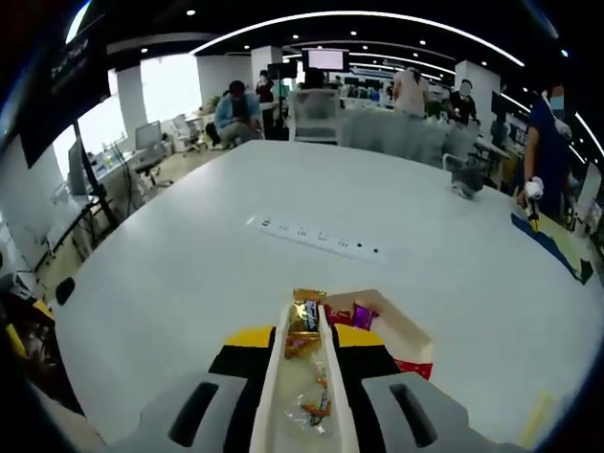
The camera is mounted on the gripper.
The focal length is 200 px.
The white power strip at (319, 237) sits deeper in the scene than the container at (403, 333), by 175 millimetres.
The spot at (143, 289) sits 291 millimetres from the camera.
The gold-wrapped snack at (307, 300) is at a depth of 152 millimetres.
